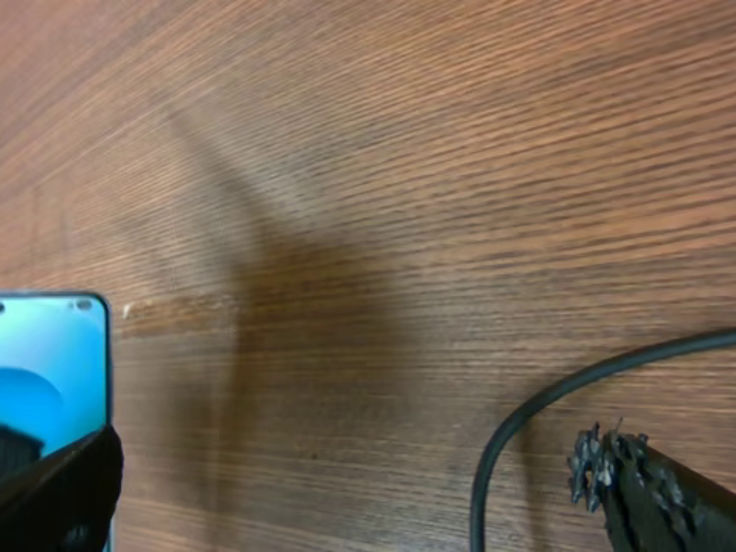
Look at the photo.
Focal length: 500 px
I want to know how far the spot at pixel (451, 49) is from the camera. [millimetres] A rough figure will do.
It's 159 mm away.
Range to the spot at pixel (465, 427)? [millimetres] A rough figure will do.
That's 146 mm.
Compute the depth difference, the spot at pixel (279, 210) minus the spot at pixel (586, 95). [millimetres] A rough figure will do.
It's 57 mm deeper.
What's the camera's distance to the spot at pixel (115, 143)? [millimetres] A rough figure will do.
262 mm.
